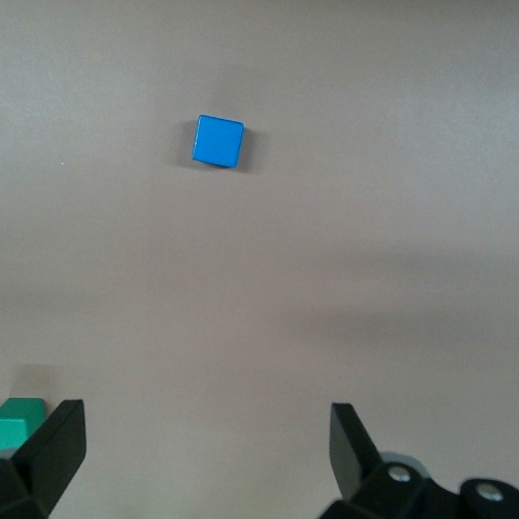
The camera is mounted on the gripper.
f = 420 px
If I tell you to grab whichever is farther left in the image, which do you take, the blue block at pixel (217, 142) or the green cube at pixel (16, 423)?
the green cube
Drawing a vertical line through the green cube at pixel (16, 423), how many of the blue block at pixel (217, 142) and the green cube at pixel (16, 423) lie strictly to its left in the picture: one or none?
none
